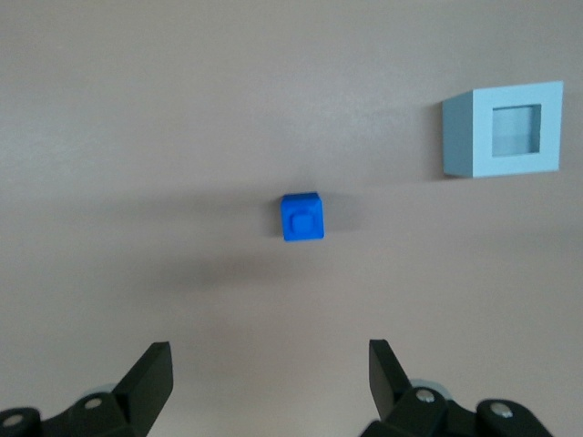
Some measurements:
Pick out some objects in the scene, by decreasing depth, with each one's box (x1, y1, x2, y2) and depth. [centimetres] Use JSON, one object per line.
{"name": "blue cube", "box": [281, 192, 324, 242], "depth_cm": 38.8}
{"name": "light blue box", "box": [443, 81, 563, 178], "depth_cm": 37.3}

